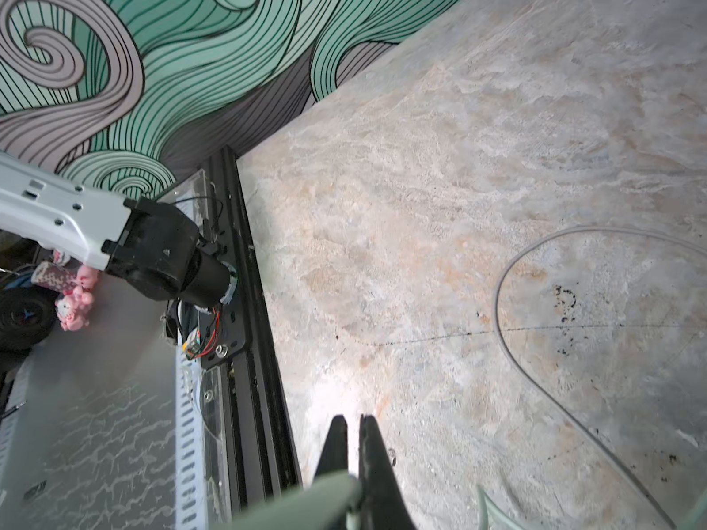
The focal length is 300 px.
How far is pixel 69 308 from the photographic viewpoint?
19.58 inches

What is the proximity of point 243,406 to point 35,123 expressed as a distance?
1.782 feet

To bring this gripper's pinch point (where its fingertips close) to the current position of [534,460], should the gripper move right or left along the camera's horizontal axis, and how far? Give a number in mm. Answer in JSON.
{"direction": "right", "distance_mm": 137}

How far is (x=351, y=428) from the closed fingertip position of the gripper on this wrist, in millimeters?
215

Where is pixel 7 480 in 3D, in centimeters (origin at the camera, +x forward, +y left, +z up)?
(43.6, 50.3, -29.3)

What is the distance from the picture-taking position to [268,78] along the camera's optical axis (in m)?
0.540

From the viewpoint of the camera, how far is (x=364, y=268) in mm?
355

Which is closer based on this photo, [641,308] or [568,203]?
[641,308]

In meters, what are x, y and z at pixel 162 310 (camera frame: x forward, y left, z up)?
(0.458, 0.293, -0.065)

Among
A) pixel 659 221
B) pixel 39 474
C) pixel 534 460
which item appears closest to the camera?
pixel 534 460

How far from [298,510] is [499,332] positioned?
25.1 cm

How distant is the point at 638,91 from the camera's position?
316 mm

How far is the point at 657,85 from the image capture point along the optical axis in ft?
1.019

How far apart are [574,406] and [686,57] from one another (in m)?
0.363

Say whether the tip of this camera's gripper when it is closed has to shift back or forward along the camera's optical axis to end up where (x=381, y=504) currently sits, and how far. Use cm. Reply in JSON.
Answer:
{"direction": "back", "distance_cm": 2.8}

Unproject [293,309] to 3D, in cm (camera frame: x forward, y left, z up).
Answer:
(37.0, 7.4, -5.1)

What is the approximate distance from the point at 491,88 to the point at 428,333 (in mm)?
322

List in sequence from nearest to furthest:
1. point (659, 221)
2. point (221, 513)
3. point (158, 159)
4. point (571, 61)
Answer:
1. point (659, 221)
2. point (221, 513)
3. point (571, 61)
4. point (158, 159)

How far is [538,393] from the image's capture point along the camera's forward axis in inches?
9.55

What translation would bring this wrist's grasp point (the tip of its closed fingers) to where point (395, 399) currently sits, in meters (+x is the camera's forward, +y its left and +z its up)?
(0.187, -0.041, -0.069)

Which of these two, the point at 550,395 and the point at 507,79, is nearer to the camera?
the point at 550,395

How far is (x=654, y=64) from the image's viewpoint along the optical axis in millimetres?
322

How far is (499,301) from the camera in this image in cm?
28.3

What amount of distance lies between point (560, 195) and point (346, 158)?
27.6cm

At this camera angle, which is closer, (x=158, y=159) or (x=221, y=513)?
(x=221, y=513)

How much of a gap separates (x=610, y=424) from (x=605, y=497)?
4.5cm

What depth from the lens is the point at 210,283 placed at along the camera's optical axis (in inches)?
14.85
